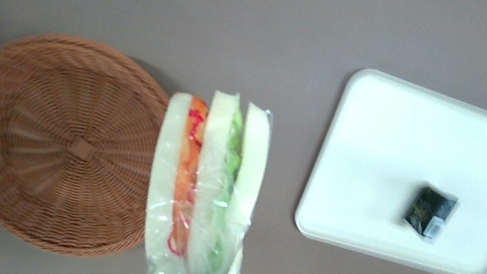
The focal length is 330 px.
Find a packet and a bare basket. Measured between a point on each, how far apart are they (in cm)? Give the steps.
Packet: pixel (430, 210), depth ≈ 48.8 cm
Bare basket: pixel (62, 139), depth ≈ 45.7 cm
Offset across the image ≈ 54.5 cm
Depth offset = 48.8 - 45.7 = 3.1 cm
Straight-line distance = sqrt(offset across the image^2 + depth offset^2) = sqrt(54.5^2 + 3.1^2) = 54.6 cm
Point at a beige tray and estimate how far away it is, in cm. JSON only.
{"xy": [374, 186], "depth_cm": 51.3}
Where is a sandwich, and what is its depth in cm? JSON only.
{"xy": [205, 204], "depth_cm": 12.6}
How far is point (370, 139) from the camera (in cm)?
49.0
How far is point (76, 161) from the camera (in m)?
0.467
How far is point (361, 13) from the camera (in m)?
0.439
